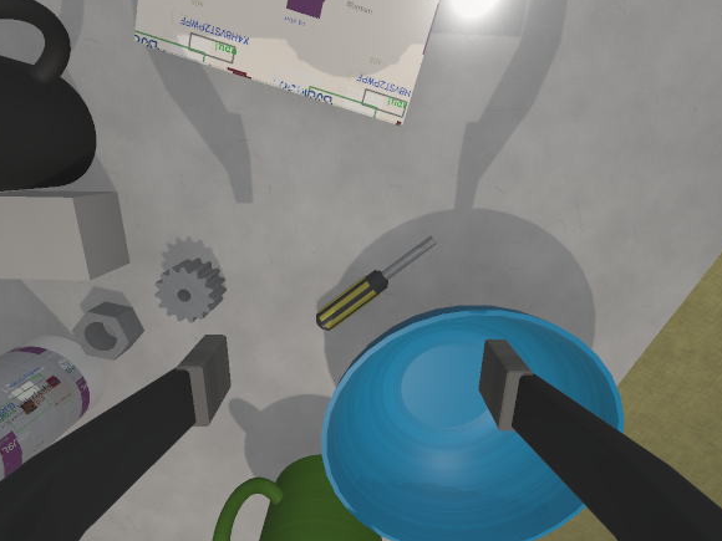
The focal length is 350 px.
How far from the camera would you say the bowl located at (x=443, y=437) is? 26.4 cm from the camera.
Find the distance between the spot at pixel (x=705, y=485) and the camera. Somewhere near 117.6 cm.
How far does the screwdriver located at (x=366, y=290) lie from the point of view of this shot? About 22.0 cm from the camera.
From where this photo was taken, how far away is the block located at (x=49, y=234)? The camera is 19.1 cm from the block located at (x=49, y=234).
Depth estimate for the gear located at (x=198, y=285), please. About 21.4 cm from the camera.
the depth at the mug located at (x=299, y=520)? 22.8 cm or so.
